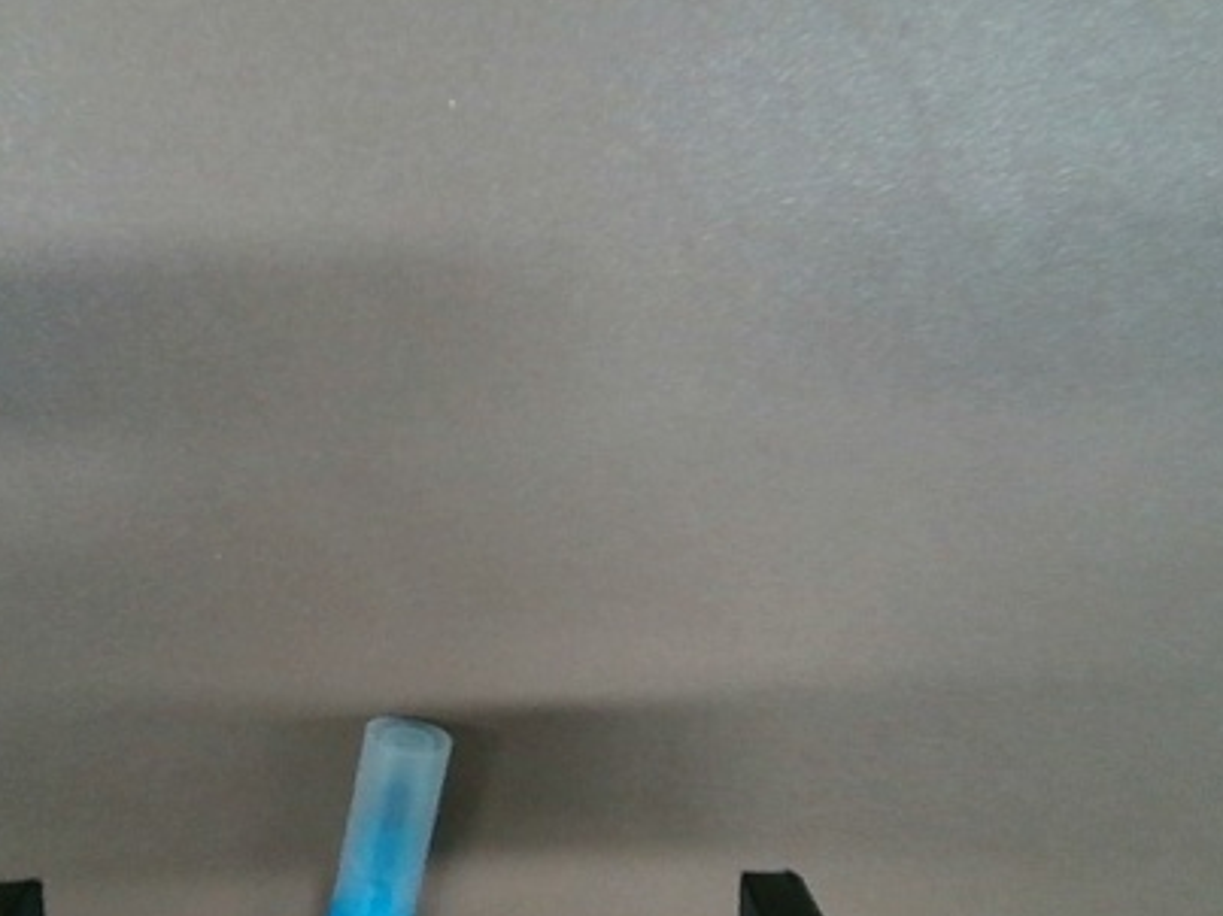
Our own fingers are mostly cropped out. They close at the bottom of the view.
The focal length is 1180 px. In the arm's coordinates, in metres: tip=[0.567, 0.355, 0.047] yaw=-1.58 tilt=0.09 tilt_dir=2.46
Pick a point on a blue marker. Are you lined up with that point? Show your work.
Blue marker: pixel (399, 768)
Going straight down, the gripper lands at: (422, 760)
Offset right in the image ≈ -0.004 m
Offset up in the image ≈ -0.001 m
Image right, in the arm's axes = (cos(yaw), sin(yaw)) = (cos(-1.58), sin(-1.58)) = (-0.009, -1.000)
Image up, in the arm's axes = (-sin(yaw), cos(yaw)) = (1.000, -0.009)
Move = offset right × image right + offset up × image up = -0.004 × (-0.009, -1.000) + (-0.001) × (1.000, -0.009) = (-0.001, 0.004) m
Goal = tip + move = (0.567, 0.355) + (-0.001, 0.004) = (0.566, 0.359) m
Length of the move = √((-0.001)² + 0.004²) = 0.004 m
Lined up (within 0.02 m)? 0.004 < 0.02, so yes
